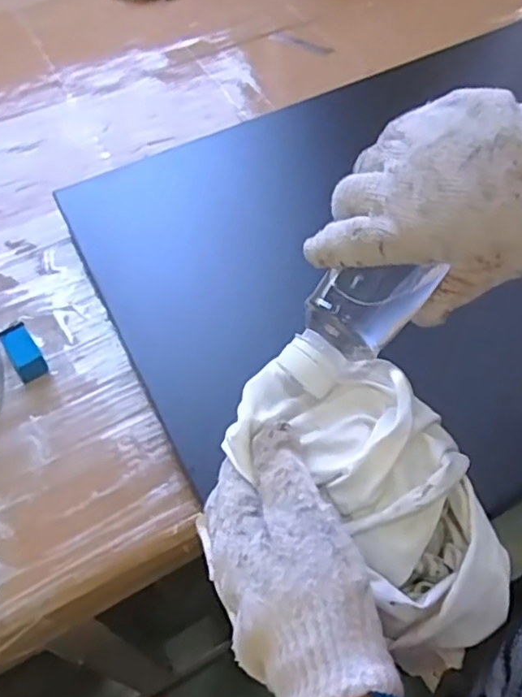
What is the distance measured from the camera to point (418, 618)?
0.922 ft

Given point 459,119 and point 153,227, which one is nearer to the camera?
point 459,119

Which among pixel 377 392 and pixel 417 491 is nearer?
pixel 417 491

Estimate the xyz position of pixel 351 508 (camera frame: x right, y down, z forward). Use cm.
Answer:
(4.3, 7.5, 29.6)

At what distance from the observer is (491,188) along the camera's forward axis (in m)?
0.269

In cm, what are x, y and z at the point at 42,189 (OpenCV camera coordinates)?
(-26.4, -19.3, 74.4)

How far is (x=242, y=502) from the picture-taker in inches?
11.87

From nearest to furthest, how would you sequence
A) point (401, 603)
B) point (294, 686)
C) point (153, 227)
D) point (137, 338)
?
point (294, 686) → point (401, 603) → point (137, 338) → point (153, 227)

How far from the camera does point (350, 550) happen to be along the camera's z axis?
0.267 meters

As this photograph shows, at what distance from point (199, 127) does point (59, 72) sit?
0.835ft

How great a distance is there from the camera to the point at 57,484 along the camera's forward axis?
52.2cm

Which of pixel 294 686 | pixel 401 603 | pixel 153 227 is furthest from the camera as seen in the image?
pixel 153 227

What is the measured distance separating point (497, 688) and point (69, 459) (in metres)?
0.361

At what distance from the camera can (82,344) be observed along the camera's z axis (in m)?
0.604

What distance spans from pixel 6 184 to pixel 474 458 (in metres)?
0.620

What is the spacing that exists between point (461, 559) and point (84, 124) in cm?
72.4

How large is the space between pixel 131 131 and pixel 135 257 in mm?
264

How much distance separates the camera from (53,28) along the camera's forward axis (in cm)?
101.7

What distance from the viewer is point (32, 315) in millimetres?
631

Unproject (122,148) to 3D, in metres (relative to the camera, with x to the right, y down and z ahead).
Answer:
(-0.175, -0.255, 0.777)

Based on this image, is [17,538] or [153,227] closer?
[17,538]

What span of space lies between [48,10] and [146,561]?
0.923m

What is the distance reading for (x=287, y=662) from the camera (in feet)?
0.827
